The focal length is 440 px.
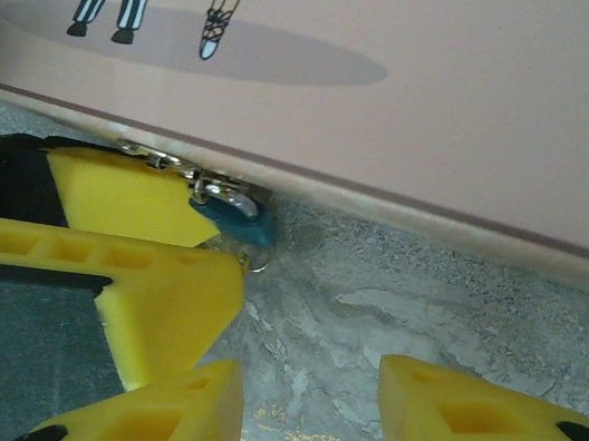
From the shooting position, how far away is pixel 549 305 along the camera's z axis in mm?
131

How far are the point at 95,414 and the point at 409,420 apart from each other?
5.0cm

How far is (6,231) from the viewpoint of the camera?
0.10 meters

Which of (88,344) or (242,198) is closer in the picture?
(88,344)

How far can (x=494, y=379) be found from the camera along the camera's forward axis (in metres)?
0.13

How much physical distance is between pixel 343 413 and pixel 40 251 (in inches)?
4.27

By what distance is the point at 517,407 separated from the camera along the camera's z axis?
68mm

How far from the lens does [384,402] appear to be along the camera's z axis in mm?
90

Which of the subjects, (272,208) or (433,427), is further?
(272,208)

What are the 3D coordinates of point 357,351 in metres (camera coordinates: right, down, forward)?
(0.022, 0.045, 0.151)

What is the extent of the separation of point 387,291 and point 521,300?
42 mm

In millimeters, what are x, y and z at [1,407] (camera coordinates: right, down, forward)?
(-59, 37, 88)

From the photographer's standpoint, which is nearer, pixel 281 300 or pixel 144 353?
pixel 144 353

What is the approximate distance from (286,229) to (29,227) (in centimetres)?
8.9

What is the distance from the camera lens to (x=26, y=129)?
233mm

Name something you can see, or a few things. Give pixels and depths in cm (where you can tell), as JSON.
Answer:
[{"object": "small teal padlock", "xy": [242, 225], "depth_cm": 14.6}, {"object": "pink tin", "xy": [450, 80]}]

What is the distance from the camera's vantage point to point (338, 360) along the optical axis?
0.15m

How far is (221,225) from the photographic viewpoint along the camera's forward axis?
150 millimetres
